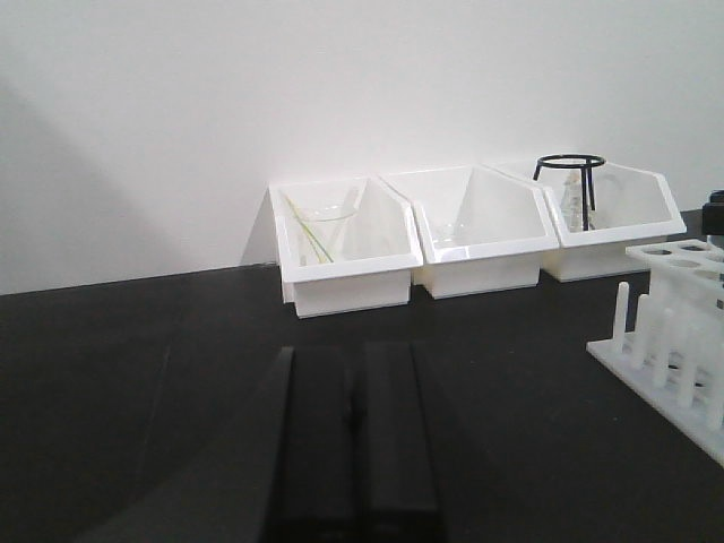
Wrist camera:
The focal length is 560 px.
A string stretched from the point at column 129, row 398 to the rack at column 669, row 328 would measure 45 cm.
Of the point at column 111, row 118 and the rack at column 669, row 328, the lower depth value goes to the rack at column 669, row 328.
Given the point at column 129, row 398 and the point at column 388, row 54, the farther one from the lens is the point at column 388, row 54.
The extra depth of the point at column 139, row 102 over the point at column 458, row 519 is 66 cm.
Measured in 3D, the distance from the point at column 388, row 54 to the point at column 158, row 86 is 31 cm.
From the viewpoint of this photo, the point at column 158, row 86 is 73 cm away.
